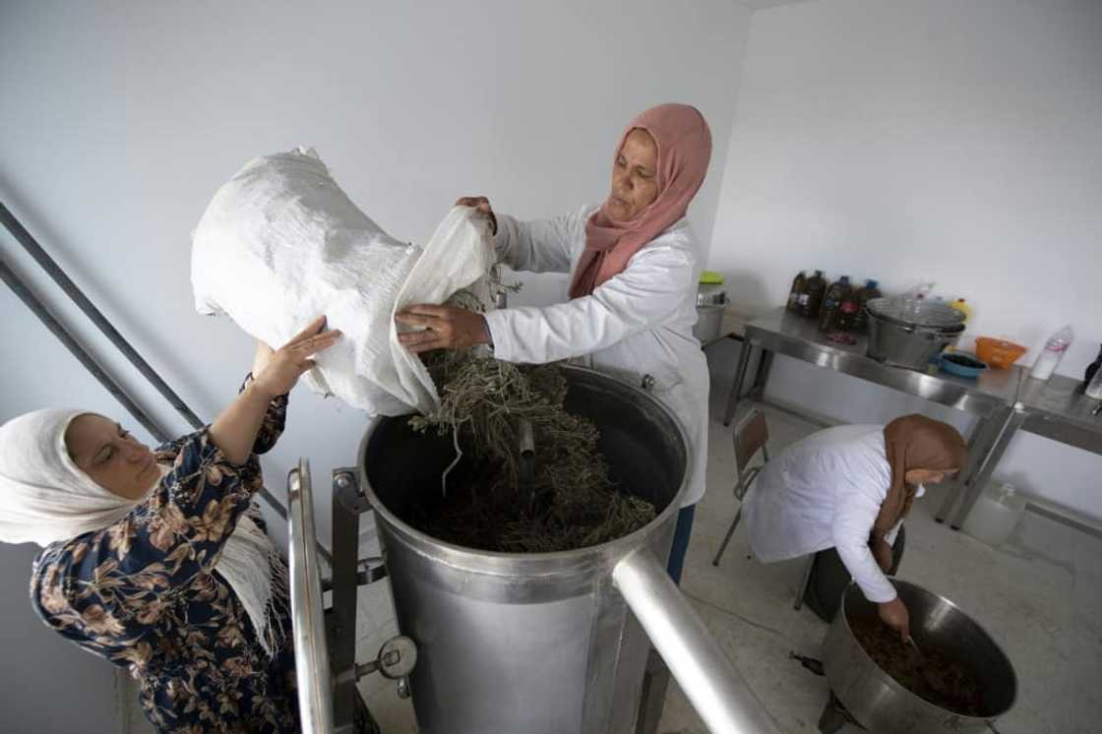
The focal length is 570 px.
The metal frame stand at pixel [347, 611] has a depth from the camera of 115.1 cm.
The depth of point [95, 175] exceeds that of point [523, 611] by 48.5 cm.
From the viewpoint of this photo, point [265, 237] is 91.9 cm away.
